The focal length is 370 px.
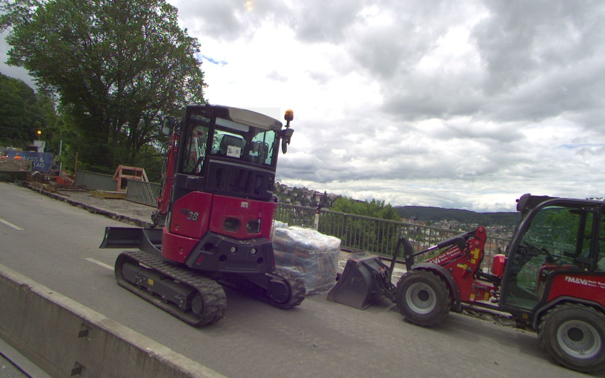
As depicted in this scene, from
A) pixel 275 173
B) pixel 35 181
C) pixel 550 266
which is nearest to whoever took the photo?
pixel 275 173

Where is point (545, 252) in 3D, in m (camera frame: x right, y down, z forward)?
(3.13, 0.80, 4.74)

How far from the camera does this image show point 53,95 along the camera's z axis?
1082 inches

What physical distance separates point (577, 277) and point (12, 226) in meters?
10.7

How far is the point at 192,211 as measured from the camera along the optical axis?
4.43m

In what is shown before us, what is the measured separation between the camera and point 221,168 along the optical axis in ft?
14.7

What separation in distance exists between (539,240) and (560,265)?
0.36m

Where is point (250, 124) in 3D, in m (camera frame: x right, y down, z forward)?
(-0.63, -0.74, 4.40)

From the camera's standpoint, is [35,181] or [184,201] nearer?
[184,201]

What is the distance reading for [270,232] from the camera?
4872 mm

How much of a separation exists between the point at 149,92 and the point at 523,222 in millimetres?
22074

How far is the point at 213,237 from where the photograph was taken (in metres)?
4.30

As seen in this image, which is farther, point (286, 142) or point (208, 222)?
point (286, 142)

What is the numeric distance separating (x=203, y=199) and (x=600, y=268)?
4903mm

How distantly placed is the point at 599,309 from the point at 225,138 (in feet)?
16.7

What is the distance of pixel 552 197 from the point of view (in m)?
4.76

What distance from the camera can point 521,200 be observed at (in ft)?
15.5

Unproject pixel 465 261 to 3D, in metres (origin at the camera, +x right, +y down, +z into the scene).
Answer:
(2.38, 1.03, 5.36)

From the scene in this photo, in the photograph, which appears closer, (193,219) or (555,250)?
(193,219)

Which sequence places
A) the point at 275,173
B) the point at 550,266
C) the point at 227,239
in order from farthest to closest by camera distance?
the point at 550,266 > the point at 275,173 > the point at 227,239

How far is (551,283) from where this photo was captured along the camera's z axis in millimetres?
4635

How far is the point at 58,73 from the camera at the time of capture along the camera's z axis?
23.1 m

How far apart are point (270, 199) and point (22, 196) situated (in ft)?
50.5
